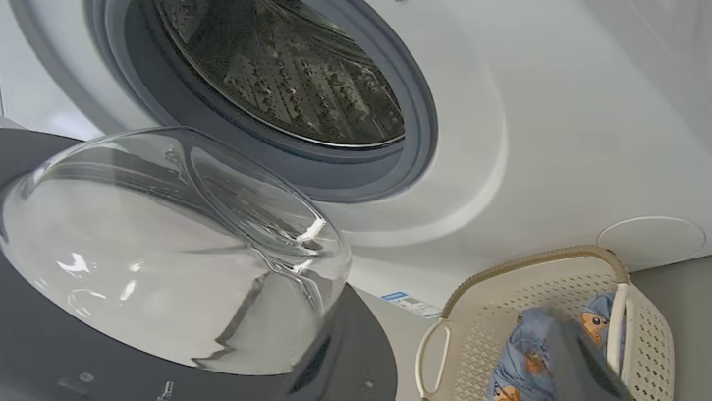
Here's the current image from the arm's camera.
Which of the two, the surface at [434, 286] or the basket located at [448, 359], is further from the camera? surface at [434, 286]
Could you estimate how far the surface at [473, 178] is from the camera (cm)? 50.4
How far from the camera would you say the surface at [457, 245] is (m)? 0.597
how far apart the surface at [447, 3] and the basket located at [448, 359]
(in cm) 44.2
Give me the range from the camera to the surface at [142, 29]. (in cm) 52.2
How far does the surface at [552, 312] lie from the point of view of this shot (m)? 0.573
